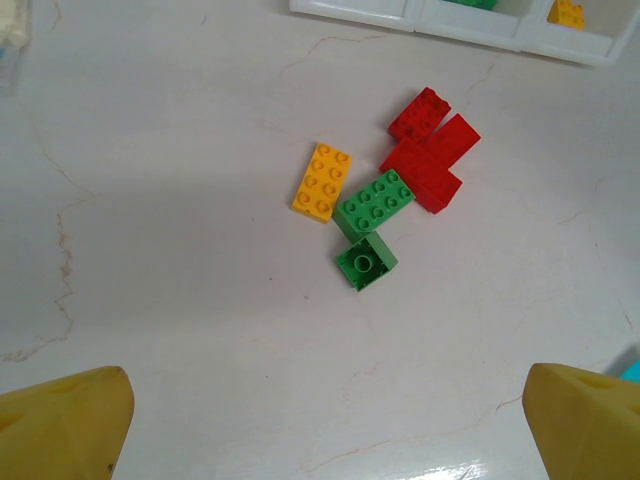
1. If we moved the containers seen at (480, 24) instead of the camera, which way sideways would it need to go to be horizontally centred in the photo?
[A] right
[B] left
[B]
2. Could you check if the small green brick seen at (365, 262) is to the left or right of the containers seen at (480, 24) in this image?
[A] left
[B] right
[A]
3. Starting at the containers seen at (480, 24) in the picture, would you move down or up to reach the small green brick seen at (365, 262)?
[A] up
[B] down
[B]
